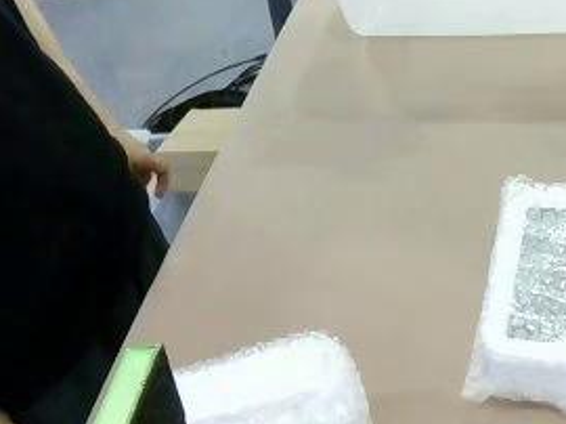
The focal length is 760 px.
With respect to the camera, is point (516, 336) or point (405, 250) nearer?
point (516, 336)

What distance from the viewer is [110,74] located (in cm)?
269.5

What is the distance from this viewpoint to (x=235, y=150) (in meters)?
0.742

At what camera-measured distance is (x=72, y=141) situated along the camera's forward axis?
0.711 metres

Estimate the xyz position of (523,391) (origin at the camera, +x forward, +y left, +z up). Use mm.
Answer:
(460, -150, -117)

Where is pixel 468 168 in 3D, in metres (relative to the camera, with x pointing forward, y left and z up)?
(0.636, -0.158, 0.036)

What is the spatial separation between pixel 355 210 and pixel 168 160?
128.0 cm

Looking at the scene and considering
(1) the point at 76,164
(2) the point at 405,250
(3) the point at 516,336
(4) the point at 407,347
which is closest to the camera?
(3) the point at 516,336

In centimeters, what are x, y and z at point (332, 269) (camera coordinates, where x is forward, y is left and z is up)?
(60.8, -3.9, -4.6)

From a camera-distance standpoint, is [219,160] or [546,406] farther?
[219,160]

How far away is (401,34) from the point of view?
78.9 cm

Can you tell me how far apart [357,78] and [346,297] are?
0.271 metres

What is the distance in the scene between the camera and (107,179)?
2.511 feet

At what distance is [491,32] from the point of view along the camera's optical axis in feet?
2.450

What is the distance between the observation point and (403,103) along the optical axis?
2.363 feet

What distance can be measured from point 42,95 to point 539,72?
1.547 feet

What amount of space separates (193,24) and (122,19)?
370mm

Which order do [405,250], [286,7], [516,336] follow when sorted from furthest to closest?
[286,7] > [405,250] > [516,336]

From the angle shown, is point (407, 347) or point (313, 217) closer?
point (407, 347)

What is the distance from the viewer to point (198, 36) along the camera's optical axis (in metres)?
2.706

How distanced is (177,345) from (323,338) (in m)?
0.165

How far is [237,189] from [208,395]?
277mm

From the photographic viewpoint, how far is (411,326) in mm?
550
